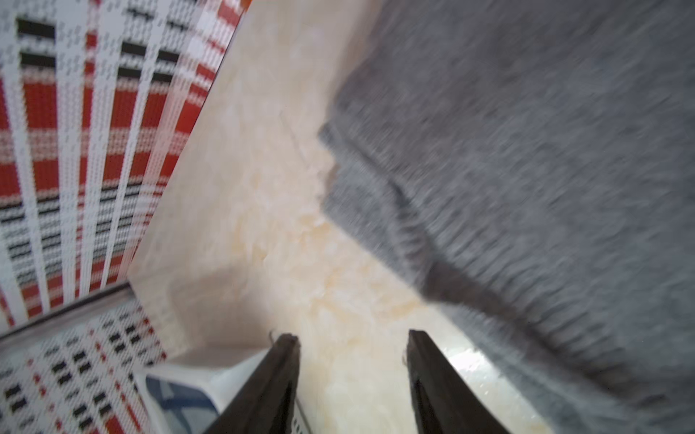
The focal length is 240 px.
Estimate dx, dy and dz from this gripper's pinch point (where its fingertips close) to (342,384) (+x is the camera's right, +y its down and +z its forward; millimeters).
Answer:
(-6, 153, 220)

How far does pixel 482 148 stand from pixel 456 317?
10.8cm

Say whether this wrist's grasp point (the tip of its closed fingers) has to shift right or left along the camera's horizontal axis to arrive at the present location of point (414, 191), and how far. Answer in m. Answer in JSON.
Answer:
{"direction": "right", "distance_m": 0.046}

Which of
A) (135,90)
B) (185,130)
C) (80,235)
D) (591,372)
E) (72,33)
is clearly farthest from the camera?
(80,235)

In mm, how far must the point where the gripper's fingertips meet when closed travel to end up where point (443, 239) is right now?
102

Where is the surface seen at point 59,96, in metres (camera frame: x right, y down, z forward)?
(-0.311, -0.120, 0.263)

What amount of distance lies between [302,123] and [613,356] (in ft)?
0.92

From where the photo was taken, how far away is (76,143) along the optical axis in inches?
12.48

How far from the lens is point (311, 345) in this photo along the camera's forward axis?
1.085 ft

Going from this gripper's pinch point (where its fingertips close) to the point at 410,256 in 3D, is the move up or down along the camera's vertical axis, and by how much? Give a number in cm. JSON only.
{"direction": "up", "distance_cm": 2.3}

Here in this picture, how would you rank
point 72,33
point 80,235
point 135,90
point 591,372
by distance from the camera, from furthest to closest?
point 80,235 > point 135,90 > point 72,33 > point 591,372

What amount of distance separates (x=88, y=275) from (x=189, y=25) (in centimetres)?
63.8

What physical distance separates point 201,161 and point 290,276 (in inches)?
8.81

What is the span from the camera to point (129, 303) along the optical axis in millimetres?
737

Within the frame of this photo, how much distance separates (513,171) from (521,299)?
0.241 feet

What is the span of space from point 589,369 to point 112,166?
0.58 m

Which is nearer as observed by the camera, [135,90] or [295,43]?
[295,43]

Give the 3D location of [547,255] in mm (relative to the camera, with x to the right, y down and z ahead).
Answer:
(111, 21, 134)

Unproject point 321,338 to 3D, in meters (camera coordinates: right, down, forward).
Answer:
(-0.032, 0.149, 0.316)

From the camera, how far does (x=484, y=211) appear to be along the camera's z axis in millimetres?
146

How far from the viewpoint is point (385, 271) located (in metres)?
0.24

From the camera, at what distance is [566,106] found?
4.61 inches

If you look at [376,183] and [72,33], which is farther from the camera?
[72,33]

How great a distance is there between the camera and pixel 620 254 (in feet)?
0.39

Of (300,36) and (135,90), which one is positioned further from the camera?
(135,90)

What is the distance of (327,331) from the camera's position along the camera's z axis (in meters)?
0.31

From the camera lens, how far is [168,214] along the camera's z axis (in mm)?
482
